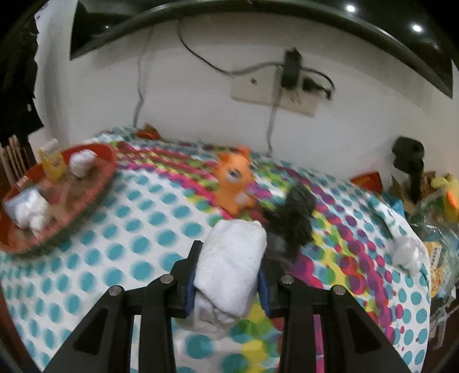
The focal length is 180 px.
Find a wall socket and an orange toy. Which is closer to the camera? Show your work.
Wall socket: pixel (255, 87), depth: about 29.1 cm
Orange toy: pixel (233, 172), depth: about 19.9 cm
Depths: 19.9 < 29.1
Closer to the camera: orange toy
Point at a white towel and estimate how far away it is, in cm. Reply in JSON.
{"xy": [233, 248], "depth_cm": 9.1}
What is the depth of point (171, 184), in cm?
27.6
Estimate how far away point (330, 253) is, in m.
0.189
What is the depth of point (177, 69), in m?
0.311
